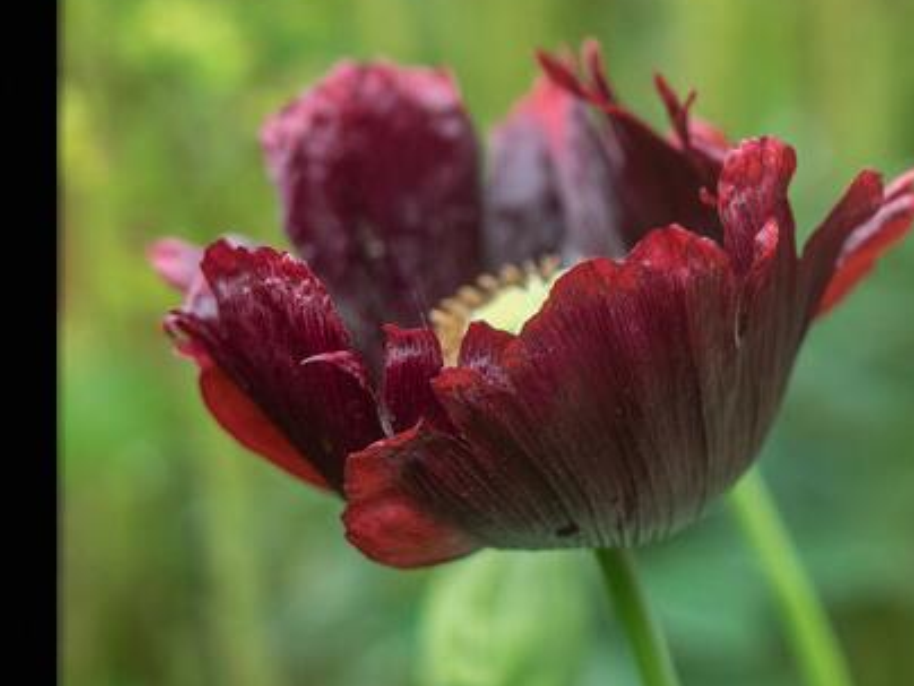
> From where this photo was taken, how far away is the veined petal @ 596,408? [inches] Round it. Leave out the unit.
15
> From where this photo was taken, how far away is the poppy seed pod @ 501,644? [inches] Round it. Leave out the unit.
19
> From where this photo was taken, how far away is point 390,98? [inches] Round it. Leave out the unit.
18
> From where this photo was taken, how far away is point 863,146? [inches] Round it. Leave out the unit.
26
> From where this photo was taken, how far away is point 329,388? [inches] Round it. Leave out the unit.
16
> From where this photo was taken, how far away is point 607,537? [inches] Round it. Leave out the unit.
16
